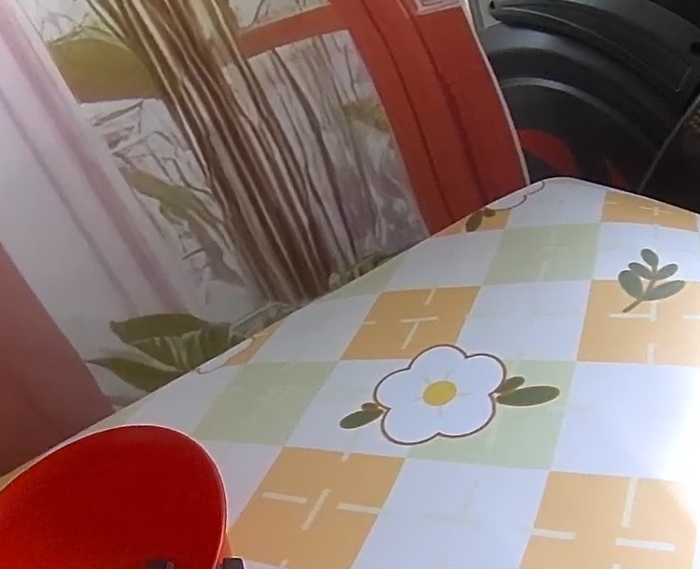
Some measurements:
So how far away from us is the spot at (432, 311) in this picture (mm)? Maybe 316 mm.
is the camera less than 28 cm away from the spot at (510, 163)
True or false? false
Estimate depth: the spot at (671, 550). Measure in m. I'd say 0.173 m.
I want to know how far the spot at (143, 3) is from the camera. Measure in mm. About 390 mm from the camera.
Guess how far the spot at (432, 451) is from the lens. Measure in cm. It's about 23.9 cm away.
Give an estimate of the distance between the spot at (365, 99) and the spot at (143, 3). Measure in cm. About 17.2 cm, straight-line.
